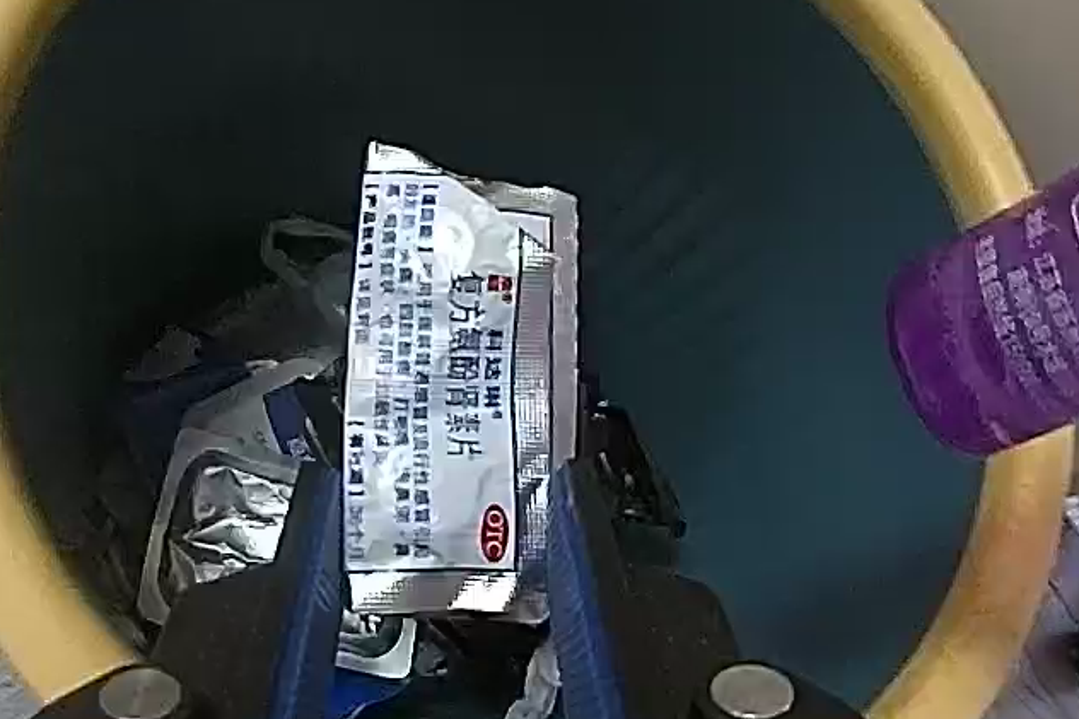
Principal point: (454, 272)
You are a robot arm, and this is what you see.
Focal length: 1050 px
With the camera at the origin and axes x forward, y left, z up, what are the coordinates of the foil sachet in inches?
4.9, -0.1, -0.5
